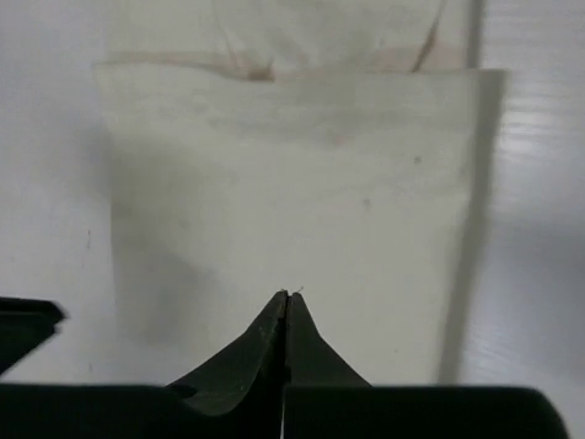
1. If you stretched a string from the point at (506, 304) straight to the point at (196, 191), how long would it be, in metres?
0.200 metres
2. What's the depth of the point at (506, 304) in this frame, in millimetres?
217 millimetres
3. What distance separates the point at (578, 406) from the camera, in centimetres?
20.7 centimetres
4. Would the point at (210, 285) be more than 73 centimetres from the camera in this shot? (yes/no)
no
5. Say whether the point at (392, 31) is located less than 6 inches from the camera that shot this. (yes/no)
no
